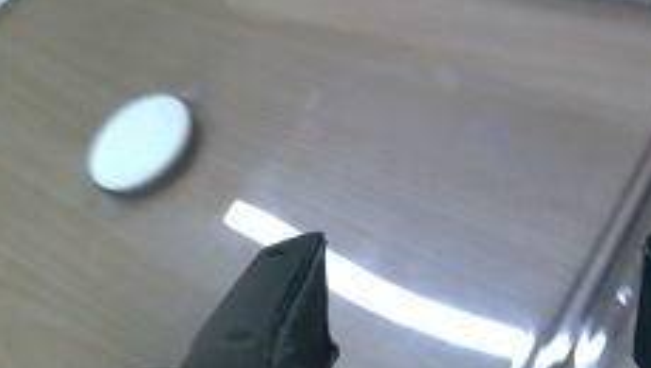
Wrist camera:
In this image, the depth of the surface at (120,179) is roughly 0.198 m.
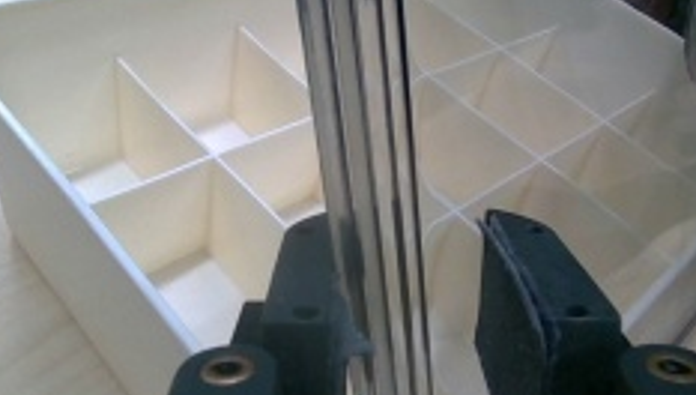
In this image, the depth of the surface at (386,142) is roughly 0.076 m.
